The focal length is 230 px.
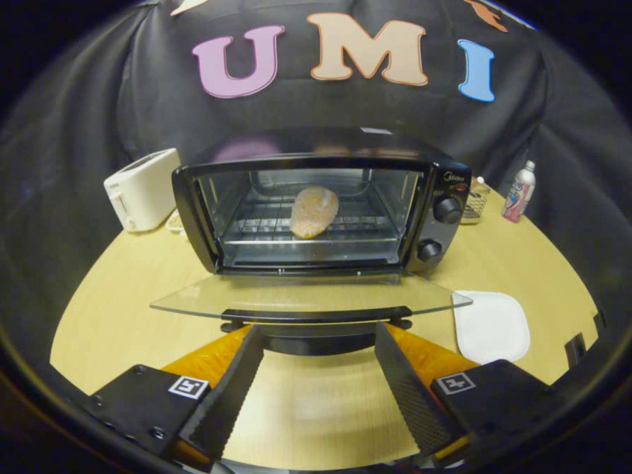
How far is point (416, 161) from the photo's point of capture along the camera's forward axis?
207 millimetres

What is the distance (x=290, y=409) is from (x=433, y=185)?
0.983ft

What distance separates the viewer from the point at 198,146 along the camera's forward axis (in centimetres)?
67.7

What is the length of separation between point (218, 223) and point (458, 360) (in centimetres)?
28.3

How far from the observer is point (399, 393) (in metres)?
0.080

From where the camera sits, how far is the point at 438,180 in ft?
0.696

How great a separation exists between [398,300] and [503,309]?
17.0 cm

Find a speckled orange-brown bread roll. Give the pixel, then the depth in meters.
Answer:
(313, 210), 0.270 meters

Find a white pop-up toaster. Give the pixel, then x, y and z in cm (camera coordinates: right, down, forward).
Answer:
(143, 189), at (-36.2, -11.6, 37.8)

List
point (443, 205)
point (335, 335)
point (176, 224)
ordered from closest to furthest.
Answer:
point (335, 335), point (443, 205), point (176, 224)

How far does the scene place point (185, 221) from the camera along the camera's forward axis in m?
0.236

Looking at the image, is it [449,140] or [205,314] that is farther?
[449,140]

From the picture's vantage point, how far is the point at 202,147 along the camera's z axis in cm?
68.0

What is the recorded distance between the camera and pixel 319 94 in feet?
1.820

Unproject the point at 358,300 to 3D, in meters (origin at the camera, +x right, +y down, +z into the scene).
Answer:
(0.055, 0.094, 0.285)

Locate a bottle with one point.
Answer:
(518, 193)

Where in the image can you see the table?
(97,309)

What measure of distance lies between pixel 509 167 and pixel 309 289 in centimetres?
97.9

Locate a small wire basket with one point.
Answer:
[474, 202]

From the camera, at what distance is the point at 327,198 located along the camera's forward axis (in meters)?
0.285

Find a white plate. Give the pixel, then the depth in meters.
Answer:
(490, 325), 0.224 meters

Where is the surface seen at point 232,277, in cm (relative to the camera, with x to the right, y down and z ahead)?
(-12.0, 6.6, 31.2)

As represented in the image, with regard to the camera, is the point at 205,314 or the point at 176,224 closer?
the point at 205,314
